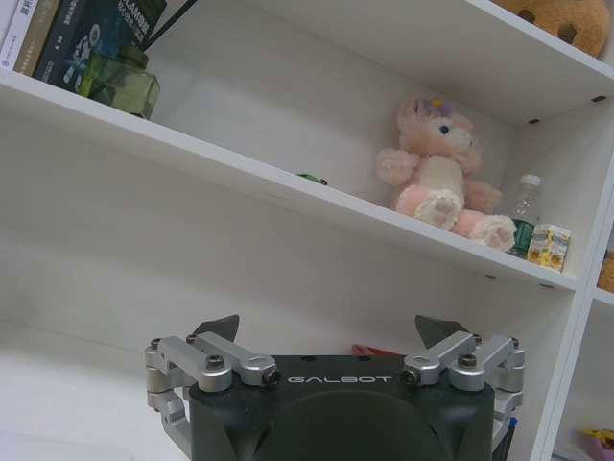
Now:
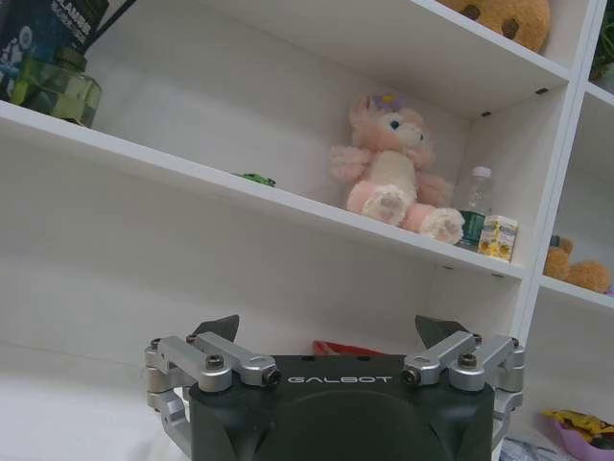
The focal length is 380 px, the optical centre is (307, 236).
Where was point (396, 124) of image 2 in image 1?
[446, 129]
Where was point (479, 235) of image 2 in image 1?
[527, 244]
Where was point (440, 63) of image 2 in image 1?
[493, 69]
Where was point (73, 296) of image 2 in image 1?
[119, 289]
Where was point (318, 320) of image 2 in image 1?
[356, 324]
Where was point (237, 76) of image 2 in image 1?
[286, 77]
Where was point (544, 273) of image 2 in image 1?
[598, 285]
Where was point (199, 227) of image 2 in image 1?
[243, 225]
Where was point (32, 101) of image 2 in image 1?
[96, 95]
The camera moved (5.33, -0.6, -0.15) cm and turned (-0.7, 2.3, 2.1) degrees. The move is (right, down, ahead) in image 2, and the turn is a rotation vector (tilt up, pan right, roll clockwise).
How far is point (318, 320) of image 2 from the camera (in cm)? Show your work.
Same point in image 1: (356, 324)
Lens distortion: small
Corrected for the turn = (356, 324) rotated by (0.7, -2.3, -2.1) degrees = (344, 317)
Parallax in x = 344 - 318 = 26 px
Pixels from centre = 344 - 307 = 37 px
Depth = (focal length × move right - pixels from centre × move ahead) / parallax = (380 × 5.33 - 37 × (-0.15)) / 26 = (2025.4 - (-5.55)) / 26 = 2030.95 / 26 = 78.1 cm
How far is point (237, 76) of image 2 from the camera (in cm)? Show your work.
Same point in image 1: (286, 77)
Lens distortion: small
Corrected for the turn = (286, 77) rotated by (0.7, -2.3, -2.1) degrees = (265, 72)
Parallax in x = 265 - 237 = 28 px
Pixels from centre = 265 - 307 = -42 px
Depth = (focal length × move right - pixels from centre × move ahead) / parallax = (380 × 5.33 - (-42) × (-0.15)) / 28 = (2025.4 - 6.3) / 28 = 2019.1 / 28 = 72.1 cm
